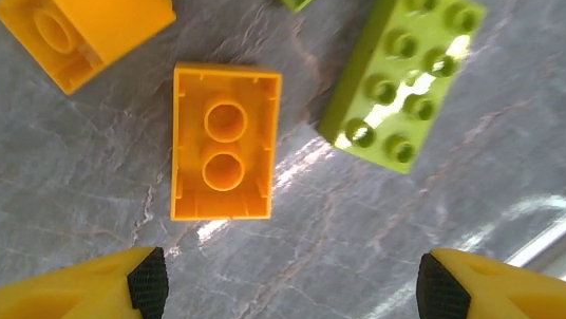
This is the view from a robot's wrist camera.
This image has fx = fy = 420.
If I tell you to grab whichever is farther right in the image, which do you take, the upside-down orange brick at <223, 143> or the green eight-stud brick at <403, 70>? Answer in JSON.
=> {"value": "the green eight-stud brick"}
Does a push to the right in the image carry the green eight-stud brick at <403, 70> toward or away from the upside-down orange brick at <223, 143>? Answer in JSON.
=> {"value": "away from"}
